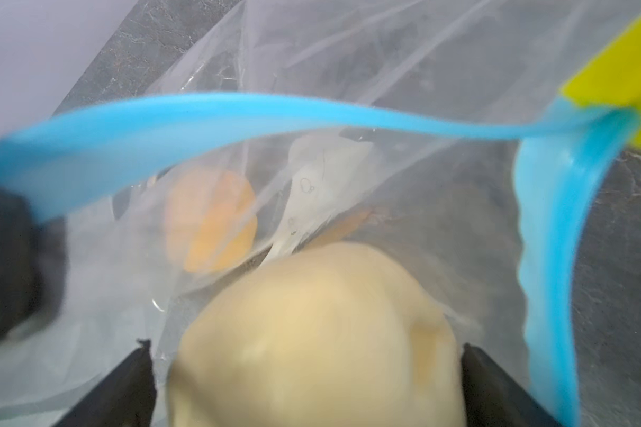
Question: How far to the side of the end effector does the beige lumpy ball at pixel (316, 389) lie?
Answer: right 3 mm

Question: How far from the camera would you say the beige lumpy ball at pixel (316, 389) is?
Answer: 75 mm

